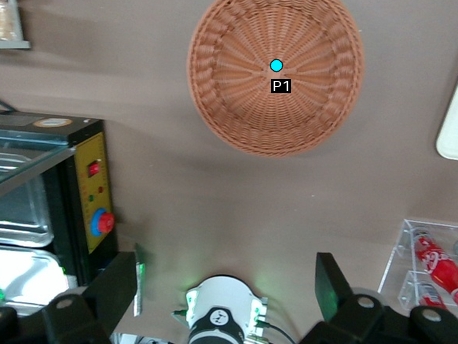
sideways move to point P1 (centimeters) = right by 6.1
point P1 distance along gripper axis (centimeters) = 41.5
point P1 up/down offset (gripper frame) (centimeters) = up by 15.4
